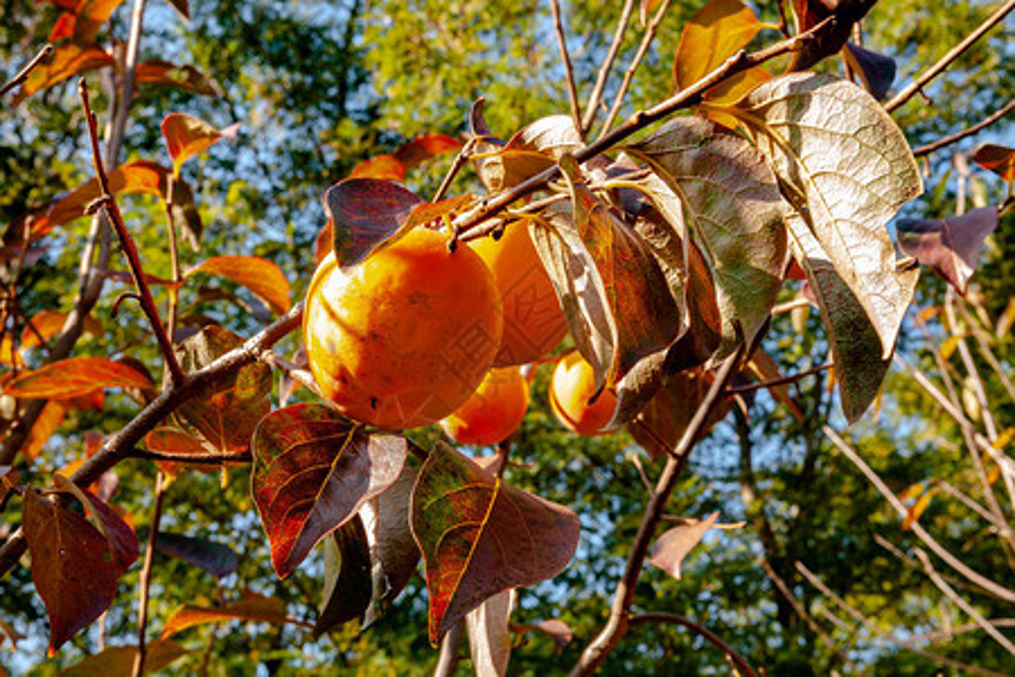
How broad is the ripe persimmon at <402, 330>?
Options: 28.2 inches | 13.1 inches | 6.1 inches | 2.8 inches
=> 2.8 inches
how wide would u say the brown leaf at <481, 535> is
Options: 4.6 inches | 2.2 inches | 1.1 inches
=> 2.2 inches
